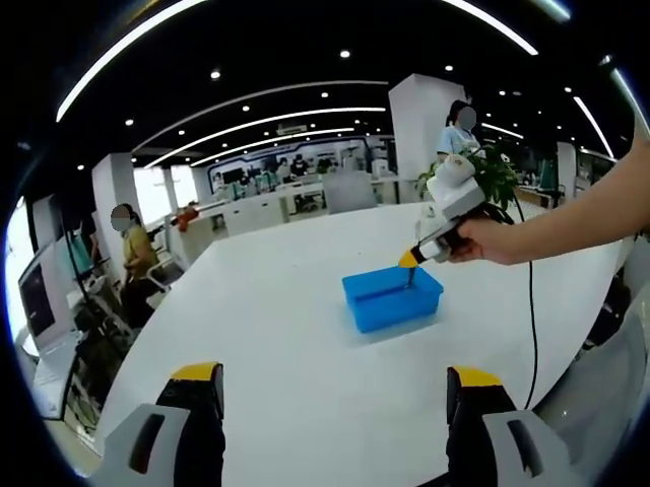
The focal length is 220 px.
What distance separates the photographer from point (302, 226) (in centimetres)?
103.0

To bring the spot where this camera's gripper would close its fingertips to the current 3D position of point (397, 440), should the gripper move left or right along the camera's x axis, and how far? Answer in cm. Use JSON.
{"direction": "right", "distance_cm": 6.8}

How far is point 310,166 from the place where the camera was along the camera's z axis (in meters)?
4.869

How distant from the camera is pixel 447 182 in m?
0.238

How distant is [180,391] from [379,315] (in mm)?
321

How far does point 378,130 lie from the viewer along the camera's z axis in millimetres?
4748

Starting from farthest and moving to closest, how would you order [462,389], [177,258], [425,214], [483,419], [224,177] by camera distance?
[224,177] → [177,258] → [425,214] → [462,389] → [483,419]

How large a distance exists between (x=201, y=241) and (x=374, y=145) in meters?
4.562

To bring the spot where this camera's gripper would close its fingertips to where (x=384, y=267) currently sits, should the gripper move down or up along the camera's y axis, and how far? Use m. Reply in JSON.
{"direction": "up", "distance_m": 0.049}

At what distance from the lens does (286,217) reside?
9.932 feet

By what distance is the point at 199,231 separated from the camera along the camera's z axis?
272.0 centimetres

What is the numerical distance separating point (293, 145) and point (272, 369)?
5.531 metres

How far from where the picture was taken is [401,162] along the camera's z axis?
3421 millimetres

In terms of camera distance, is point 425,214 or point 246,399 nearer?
point 246,399

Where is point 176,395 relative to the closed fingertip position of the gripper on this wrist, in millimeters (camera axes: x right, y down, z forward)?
(-72, -3, -57)

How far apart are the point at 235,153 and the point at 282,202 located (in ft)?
10.193

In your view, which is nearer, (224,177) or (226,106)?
(226,106)

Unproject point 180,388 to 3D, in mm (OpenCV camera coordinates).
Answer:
(-69, 55, 64)

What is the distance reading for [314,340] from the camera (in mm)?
362

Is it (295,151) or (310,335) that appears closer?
(310,335)

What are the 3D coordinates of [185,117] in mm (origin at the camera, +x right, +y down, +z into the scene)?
(-2608, -2523, 2315)

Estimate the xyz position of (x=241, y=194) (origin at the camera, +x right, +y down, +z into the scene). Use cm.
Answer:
(-241.9, -175.7, 481.6)

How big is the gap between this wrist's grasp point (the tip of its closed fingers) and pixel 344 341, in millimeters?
248

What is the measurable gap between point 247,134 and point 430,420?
591.9cm

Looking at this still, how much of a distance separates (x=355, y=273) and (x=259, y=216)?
236.4 centimetres

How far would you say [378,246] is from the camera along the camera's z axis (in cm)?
69.5

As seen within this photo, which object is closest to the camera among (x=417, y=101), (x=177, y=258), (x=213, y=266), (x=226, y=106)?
(x=213, y=266)
